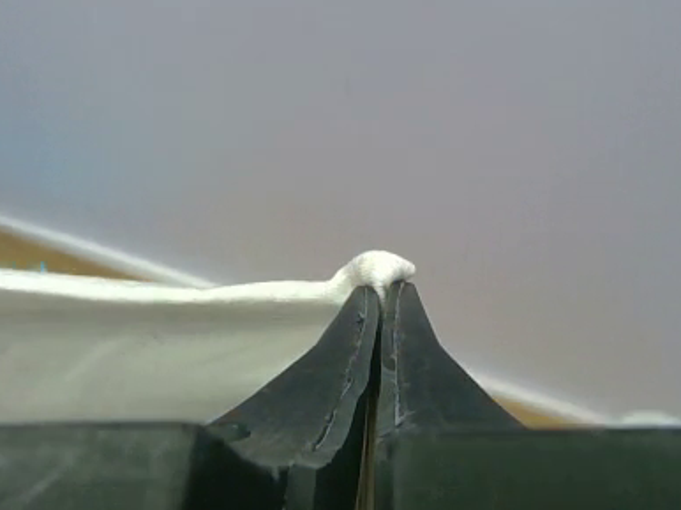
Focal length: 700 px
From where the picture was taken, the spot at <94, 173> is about 30.9 inches away.
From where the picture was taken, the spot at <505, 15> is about 17.4 inches away.
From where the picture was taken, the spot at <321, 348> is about 4.2 inches away.
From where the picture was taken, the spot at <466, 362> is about 28.8 inches away.
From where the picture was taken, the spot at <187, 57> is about 23.5 inches away.
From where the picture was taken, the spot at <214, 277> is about 32.5 inches away.
